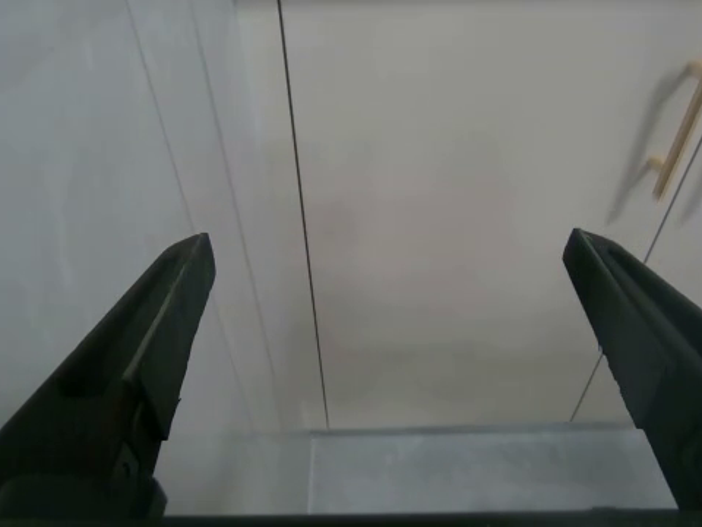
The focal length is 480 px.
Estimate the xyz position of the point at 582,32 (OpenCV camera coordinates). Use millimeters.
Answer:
(193, -192, 391)

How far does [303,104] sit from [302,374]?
1.276 ft

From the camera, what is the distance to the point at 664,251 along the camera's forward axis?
1.780 ft

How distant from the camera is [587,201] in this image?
501 mm

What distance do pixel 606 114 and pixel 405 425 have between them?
1.794ft

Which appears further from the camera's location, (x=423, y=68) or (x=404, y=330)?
(x=404, y=330)

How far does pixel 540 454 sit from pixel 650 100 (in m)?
0.63

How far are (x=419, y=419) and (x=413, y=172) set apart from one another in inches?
17.88

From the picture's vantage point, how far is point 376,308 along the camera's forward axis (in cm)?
59.6

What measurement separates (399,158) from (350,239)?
11.0 centimetres

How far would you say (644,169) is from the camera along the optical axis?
0.48 meters

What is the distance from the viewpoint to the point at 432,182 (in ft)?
1.58

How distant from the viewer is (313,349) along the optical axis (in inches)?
25.33

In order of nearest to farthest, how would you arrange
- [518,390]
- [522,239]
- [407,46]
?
1. [407,46]
2. [522,239]
3. [518,390]

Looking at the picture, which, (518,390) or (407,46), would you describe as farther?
(518,390)

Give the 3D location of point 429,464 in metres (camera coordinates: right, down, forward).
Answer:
(0.135, 0.347, 0.812)

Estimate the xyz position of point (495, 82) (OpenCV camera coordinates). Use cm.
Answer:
(12.7, -15.9, 41.6)

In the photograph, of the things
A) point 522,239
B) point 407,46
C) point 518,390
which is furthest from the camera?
point 518,390

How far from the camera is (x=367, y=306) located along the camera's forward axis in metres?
0.59

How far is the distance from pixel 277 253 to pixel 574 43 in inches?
13.69

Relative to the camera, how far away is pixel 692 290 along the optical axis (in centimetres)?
58.3

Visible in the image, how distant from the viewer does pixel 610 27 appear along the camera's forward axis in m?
0.39
